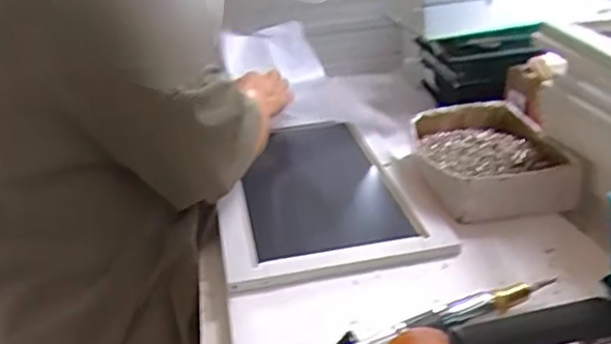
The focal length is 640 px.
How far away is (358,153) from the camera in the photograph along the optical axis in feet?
3.607

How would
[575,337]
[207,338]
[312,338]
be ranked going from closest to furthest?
[575,337] < [312,338] < [207,338]

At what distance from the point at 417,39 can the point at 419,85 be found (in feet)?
0.333

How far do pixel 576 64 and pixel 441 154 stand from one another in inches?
8.05

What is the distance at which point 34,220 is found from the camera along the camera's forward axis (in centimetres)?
76.4

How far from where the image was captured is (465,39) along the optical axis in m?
1.041

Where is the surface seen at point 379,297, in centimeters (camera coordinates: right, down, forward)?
(7.6, 12.9, 65.9)

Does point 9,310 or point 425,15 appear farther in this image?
point 425,15

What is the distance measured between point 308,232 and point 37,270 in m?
0.504

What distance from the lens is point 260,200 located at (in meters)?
1.118

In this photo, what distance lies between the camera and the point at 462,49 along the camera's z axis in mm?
1045

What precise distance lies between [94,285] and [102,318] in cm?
4.3

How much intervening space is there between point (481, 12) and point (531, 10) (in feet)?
0.319

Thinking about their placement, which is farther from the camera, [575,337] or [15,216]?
[15,216]

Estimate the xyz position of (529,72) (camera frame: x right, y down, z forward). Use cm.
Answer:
(33.6, -15.0, 96.5)

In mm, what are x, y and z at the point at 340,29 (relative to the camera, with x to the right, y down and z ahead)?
(67, -274, 1238)

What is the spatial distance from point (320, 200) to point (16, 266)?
511 millimetres

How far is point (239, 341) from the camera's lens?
0.619 meters

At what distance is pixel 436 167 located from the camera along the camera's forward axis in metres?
0.816

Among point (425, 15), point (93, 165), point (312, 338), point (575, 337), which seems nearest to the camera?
point (575, 337)

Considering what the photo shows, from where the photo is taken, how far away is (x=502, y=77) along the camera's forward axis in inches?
42.42

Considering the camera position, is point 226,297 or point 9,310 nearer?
point 226,297

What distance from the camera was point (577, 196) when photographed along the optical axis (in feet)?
2.527
